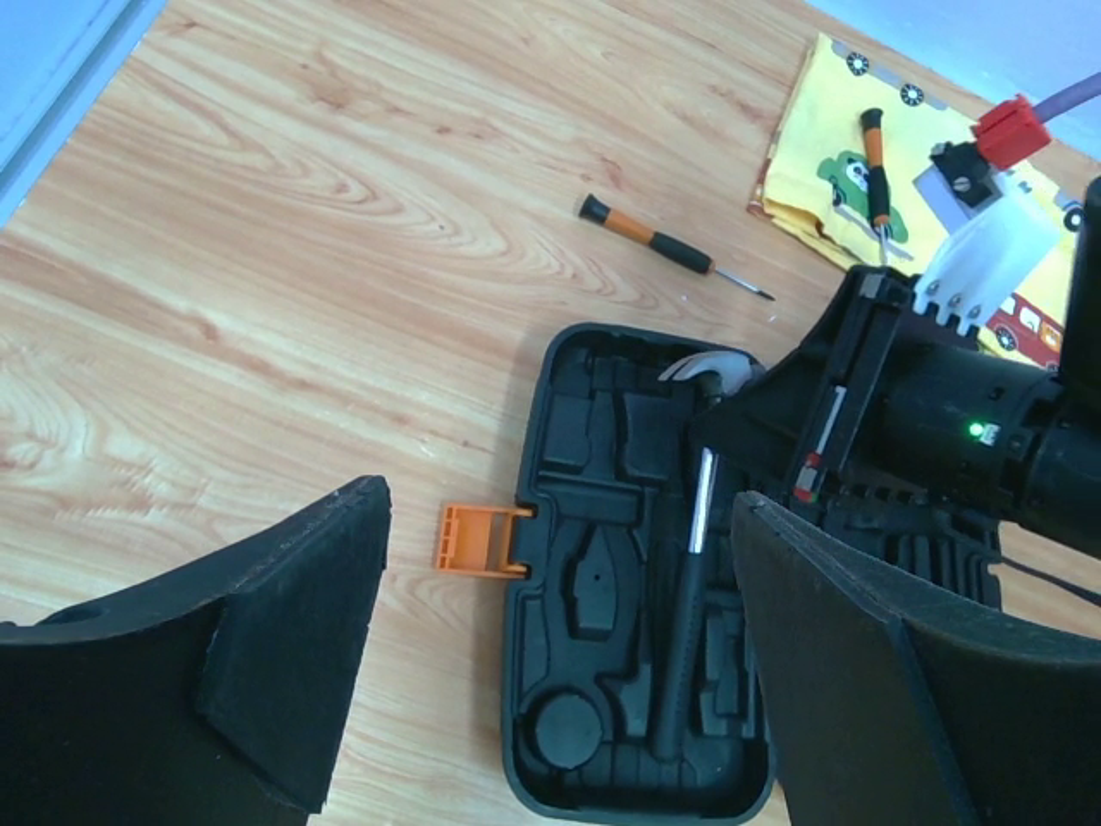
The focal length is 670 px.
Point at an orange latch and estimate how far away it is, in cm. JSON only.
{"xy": [475, 534], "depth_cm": 35.8}
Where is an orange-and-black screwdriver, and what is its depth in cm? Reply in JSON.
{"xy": [682, 253], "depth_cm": 43.7}
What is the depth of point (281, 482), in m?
0.346
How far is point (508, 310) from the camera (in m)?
0.405
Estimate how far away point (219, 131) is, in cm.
38.7
